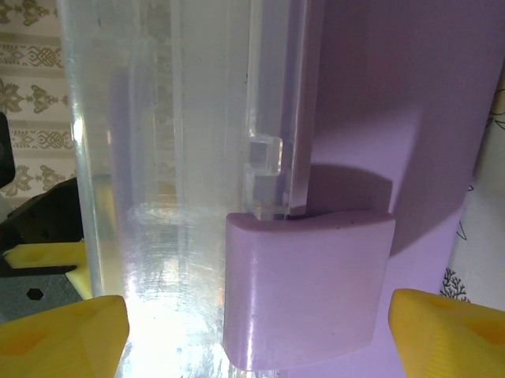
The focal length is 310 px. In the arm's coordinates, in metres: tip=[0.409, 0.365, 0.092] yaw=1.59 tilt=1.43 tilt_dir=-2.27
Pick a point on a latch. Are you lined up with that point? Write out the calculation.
Latch: at (307, 287)
Where the gripper would land if lowered straight down: (315, 303)
Offset right in the image ≈ 0.009 m (measured in the arm's xy plane; from this camera angle, the point appears left of the landing spot)
Offset up in the image ≈ 0.006 m
Image right, in the arm's axes = (cos(yaw), sin(yaw)) = (cos(1.59), sin(1.59)) = (-0.019, 1.000)
Image up, in the arm's axes = (-sin(yaw), cos(yaw)) = (-1.000, -0.019)
Move = offset right × image right + offset up × image up = 0.009 × (-0.019, 1.000) + 0.006 × (-1.000, -0.019) = (-0.006, 0.009) m
Goal = tip + move = (0.409, 0.365) + (-0.006, 0.009) = (0.403, 0.374) m
Distance to move = √((-0.006)² + 0.009²) = 0.011 m
Lined up (within 0.02 m)? 0.011 < 0.02, so yes
